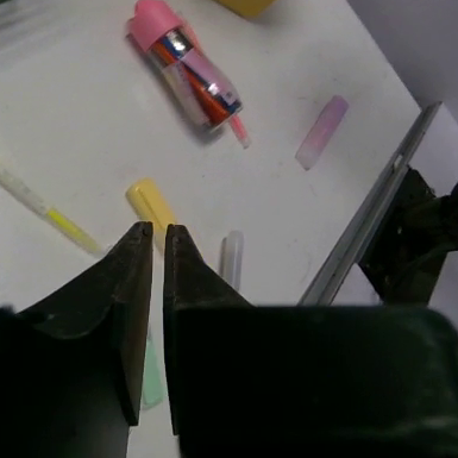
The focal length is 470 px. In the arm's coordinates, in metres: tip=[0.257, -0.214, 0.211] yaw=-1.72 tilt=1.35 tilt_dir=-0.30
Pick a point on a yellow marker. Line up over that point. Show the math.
Yellow marker: pixel (151, 200)
Going straight down, the gripper lands at: (3, 312)
Gap right in the picture ~ 0.097 m
Gap up in the picture ~ 0.093 m
Picture right, in the arm's axes = (cos(yaw), sin(yaw)) = (cos(-1.72), sin(-1.72)) = (-0.149, -0.989)
Picture up, in the arm's axes = (-sin(yaw), cos(yaw)) = (0.989, -0.149)
Move = gap right * picture right + gap up * picture up = 0.097 * (-0.149, -0.989) + 0.093 * (0.989, -0.149) = (0.078, -0.110) m
Goal = tip + move = (0.257, -0.214) + (0.078, -0.110) = (0.335, -0.324) m
Distance to move = sqrt(0.078**2 + (-0.110)**2) = 0.135 m
Lined up before the move (within 0.02 m)? 0.135 >= 0.02, so no
